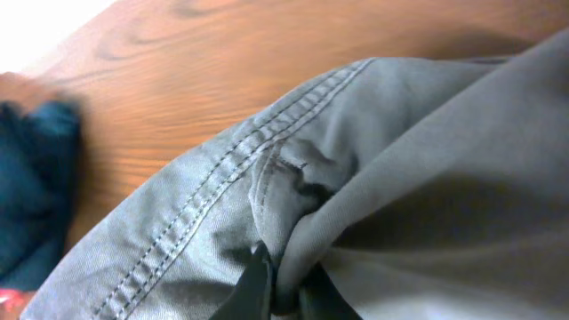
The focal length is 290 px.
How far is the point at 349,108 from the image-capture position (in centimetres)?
17.5

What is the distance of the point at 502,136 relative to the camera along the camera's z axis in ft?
0.484

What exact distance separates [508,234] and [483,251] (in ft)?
0.048

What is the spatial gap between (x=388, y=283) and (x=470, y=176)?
0.237 feet

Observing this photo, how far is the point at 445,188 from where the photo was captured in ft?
0.514

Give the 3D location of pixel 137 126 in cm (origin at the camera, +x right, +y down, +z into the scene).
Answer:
(-17.8, -4.0, 35.4)

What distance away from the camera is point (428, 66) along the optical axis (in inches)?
6.69

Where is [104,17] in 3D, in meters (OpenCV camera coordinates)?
(-0.293, -0.234, 0.471)

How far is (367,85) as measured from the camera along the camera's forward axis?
0.580ft

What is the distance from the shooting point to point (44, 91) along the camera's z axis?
1.870 ft

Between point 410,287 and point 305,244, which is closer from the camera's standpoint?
point 305,244

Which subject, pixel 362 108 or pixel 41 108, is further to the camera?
pixel 41 108

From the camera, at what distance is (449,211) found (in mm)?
156

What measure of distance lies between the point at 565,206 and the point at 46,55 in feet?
2.697

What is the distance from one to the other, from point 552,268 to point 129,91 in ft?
1.428

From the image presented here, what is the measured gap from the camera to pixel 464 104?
6.00 inches

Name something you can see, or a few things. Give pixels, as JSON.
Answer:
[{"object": "grey shorts", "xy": [223, 223]}]

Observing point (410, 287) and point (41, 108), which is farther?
point (41, 108)
